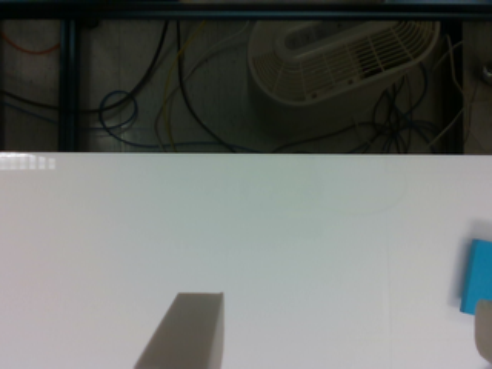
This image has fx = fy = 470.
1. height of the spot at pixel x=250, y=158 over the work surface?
0.0 in
